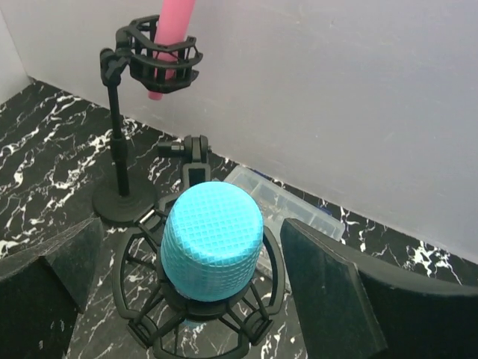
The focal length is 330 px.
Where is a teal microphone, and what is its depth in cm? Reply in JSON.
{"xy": [213, 228], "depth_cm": 12.0}
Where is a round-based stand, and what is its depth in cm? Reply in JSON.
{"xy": [121, 209], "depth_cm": 52.5}
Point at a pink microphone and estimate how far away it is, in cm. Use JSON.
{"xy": [165, 35], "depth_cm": 35.9}
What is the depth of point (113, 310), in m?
0.444
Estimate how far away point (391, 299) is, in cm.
6.6
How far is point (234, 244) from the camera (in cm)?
11.7
